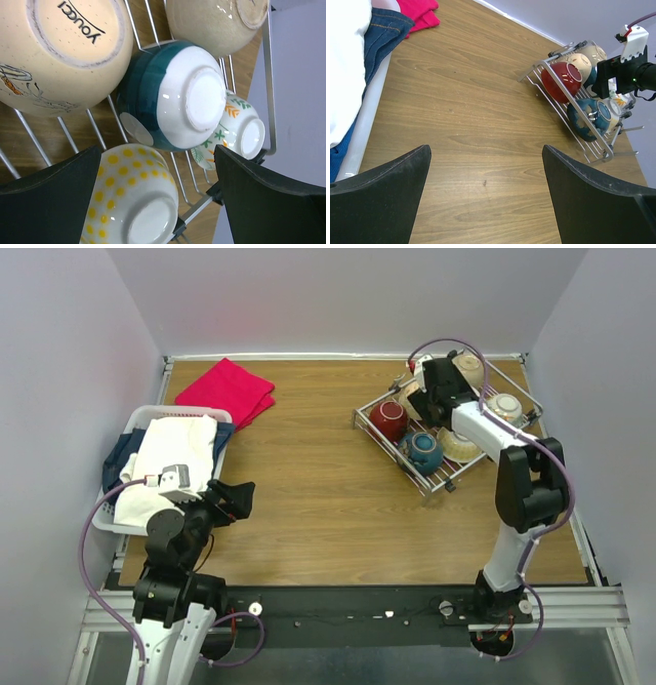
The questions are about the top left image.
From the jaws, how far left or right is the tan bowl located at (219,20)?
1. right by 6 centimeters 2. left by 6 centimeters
1.

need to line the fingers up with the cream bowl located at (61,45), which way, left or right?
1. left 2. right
1.

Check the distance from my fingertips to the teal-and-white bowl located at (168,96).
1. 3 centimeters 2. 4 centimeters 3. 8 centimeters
2.

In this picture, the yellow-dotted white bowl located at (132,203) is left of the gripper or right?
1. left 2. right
1.

